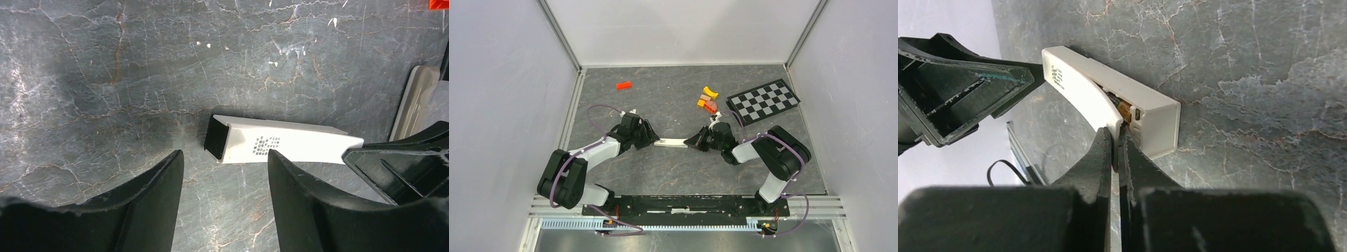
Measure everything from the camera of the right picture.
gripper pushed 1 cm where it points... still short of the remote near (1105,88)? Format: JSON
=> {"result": true}
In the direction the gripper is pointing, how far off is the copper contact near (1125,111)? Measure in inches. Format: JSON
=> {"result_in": 0.3}
